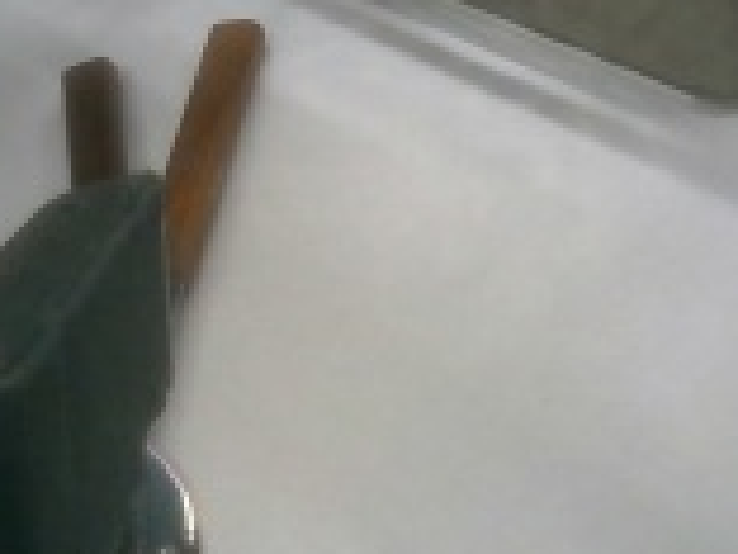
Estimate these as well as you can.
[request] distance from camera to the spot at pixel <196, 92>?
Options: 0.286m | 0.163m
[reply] 0.286m
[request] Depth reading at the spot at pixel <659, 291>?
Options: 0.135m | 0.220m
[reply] 0.220m
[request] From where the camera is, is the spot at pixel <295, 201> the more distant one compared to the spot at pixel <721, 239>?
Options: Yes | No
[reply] Yes
